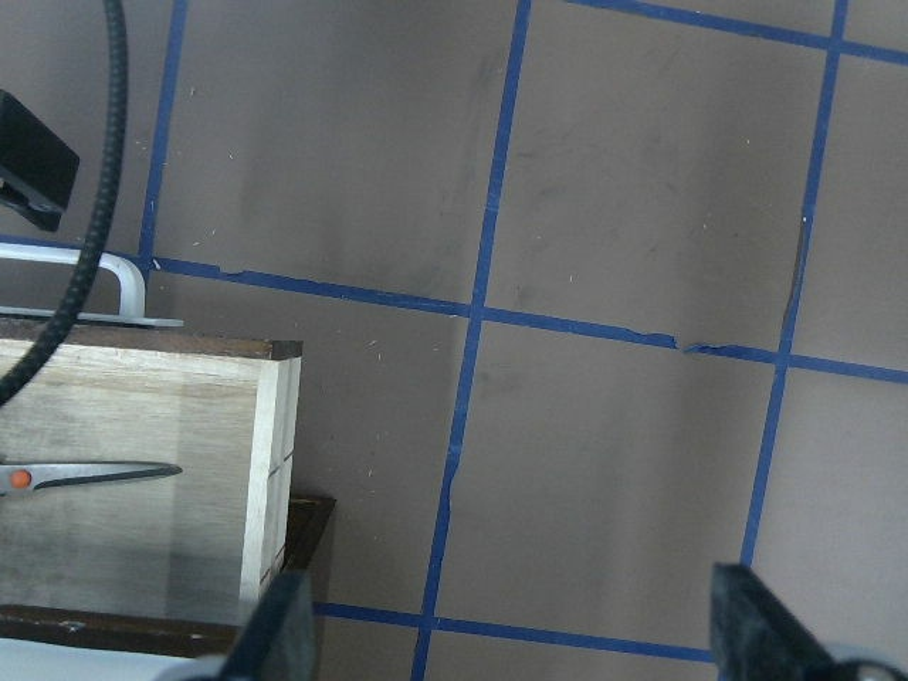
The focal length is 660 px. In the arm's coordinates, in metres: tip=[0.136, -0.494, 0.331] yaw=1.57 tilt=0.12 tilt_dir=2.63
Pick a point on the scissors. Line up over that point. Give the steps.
Scissors: at (17, 475)
Where the gripper would land: (450, 421)
Gap right in the image ≈ -0.243 m
Gap up in the image ≈ -0.010 m
Image right, in the arm's axes = (cos(yaw), sin(yaw)) = (cos(1.57), sin(1.57)) = (0.001, 1.000)
Image up, in the arm's axes = (-sin(yaw), cos(yaw)) = (-1.000, 0.001)
Move = gap right × image right + gap up × image up = -0.243 × (0.001, 1.000) + (-0.010) × (-1.000, 0.001) = (0.010, -0.243) m
Goal = tip + move = (0.136, -0.494) + (0.010, -0.243) = (0.146, -0.737) m
Distance to move = √(0.010² + (-0.243)²) = 0.243 m
Lined up to begin with (within 0.02 m)? 0.243 ≥ 0.02, so no
